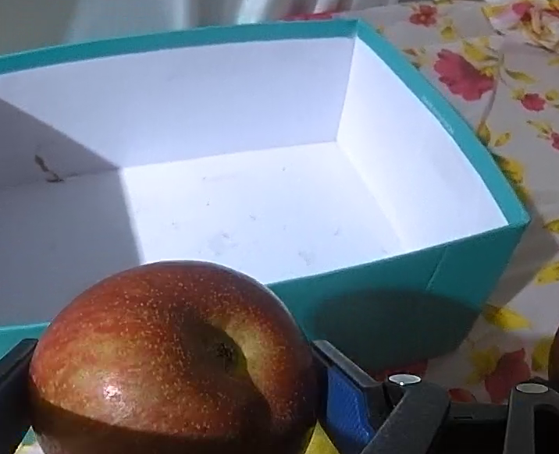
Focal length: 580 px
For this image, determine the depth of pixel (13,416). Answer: 105 mm
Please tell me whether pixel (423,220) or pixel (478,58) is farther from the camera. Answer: Pixel (478,58)
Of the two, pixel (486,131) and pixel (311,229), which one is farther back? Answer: Pixel (486,131)
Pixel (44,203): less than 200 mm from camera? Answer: No
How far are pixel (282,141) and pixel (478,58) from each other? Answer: 286 mm
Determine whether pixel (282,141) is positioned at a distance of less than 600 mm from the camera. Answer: Yes
